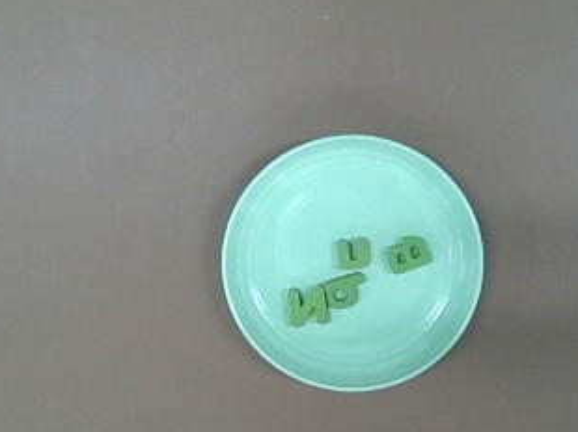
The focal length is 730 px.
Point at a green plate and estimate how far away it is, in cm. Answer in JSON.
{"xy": [368, 332], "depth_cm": 58.4}
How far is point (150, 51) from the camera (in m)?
0.58
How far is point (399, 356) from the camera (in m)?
0.57
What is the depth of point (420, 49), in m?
0.56
